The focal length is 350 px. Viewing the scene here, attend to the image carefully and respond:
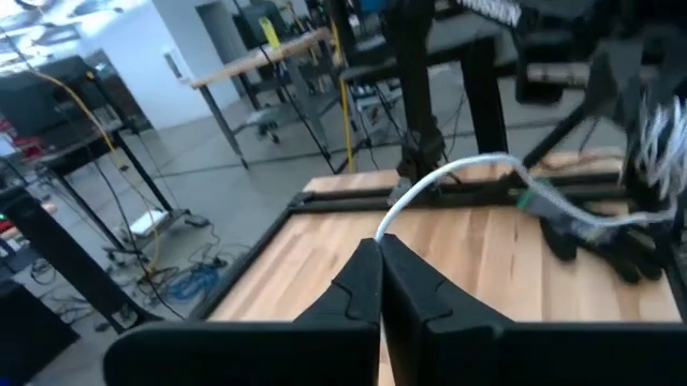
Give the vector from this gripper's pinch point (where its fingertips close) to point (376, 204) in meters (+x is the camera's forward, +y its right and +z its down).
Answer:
(0.683, 0.058, -0.001)

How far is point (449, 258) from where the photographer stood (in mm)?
596

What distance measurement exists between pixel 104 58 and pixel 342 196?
6035mm

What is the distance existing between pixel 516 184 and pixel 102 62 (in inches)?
252.49

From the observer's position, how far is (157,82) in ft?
18.58

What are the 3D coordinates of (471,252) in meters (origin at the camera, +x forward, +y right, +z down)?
(0.590, 0.213, 0.096)

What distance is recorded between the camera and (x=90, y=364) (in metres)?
1.95

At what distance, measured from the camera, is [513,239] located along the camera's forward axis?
580 millimetres

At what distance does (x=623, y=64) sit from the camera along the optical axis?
260 mm

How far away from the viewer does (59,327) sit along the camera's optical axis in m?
2.13

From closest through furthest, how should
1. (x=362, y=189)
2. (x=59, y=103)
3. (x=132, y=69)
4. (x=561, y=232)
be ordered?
(x=561, y=232)
(x=362, y=189)
(x=59, y=103)
(x=132, y=69)

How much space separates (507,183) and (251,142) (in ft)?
13.89

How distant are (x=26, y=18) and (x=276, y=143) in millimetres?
3933

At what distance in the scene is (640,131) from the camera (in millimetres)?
228

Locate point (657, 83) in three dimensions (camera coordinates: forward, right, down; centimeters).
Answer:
(24.8, 22.4, -8.2)

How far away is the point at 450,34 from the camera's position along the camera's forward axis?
0.97 meters

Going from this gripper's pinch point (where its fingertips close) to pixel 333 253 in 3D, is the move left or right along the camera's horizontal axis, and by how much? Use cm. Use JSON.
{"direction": "left", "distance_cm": 3.7}

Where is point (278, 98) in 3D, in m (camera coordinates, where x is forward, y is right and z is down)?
(4.003, -0.780, -1.132)

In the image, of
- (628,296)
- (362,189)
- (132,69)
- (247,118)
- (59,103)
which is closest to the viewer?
(628,296)

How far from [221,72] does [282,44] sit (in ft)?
1.96

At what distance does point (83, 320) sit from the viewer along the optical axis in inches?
93.07

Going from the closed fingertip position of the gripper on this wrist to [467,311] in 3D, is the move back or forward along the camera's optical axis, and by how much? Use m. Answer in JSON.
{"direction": "back", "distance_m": 0.048}

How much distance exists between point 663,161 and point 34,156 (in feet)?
10.23

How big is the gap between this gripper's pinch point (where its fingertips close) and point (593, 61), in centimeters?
28.2

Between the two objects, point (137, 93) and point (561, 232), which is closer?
point (561, 232)

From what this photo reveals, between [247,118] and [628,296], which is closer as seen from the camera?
[628,296]

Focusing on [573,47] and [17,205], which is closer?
[573,47]
